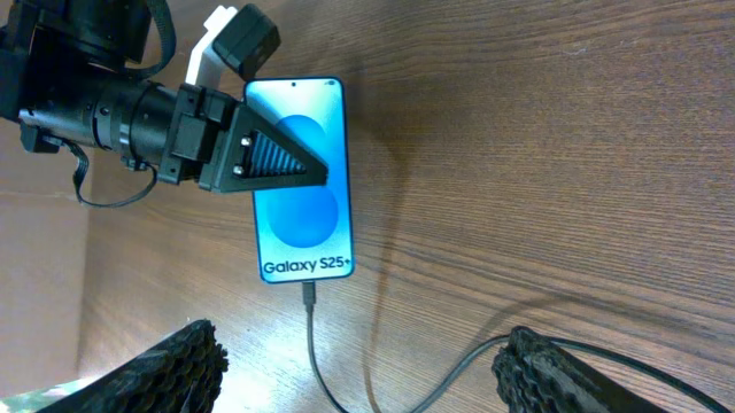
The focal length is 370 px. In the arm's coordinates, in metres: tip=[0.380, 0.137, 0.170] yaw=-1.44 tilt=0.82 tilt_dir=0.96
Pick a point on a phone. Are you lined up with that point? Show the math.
Phone: at (304, 224)
Spot straight below the gripper: (540, 281)
Offset right in the picture ≈ -0.153 m
Offset up in the picture ≈ 0.036 m
Picture right, in the arm's axes = (cos(yaw), sin(yaw)) = (cos(-1.44), sin(-1.44)) = (0.130, -0.991)
Picture up, in the arm's axes = (-sin(yaw), cos(yaw)) = (0.991, 0.130)
Move = offset right · picture right + offset up · picture up = -0.153 · (0.130, -0.991) + 0.036 · (0.991, 0.130) = (0.016, 0.156) m
Goal = tip + move = (0.380, 0.137) + (0.016, 0.156) = (0.396, 0.293) m
Distance to move = √(0.016² + 0.156²) = 0.157 m
Lined up (within 0.02 m)? 0.157 ≥ 0.02, so no
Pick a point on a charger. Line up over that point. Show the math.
Charger: at (311, 327)
Spot straight below the gripper: (540, 281)
Offset right in the picture ≈ -0.205 m
Offset up in the picture ≈ -0.060 m
Picture right, in the arm's axes = (cos(yaw), sin(yaw)) = (cos(-1.44), sin(-1.44)) = (0.130, -0.991)
Picture up, in the arm's axes = (-sin(yaw), cos(yaw)) = (0.991, 0.130)
Move = offset right · picture right + offset up · picture up = -0.205 · (0.130, -0.991) + (-0.060) · (0.991, 0.130) = (-0.086, 0.195) m
Goal = tip + move = (0.380, 0.137) + (-0.086, 0.195) = (0.294, 0.332) m
Distance to move = √((-0.086)² + 0.195²) = 0.213 m
Lined up before moving (within 0.02 m)? 0.213 ≥ 0.02, so no
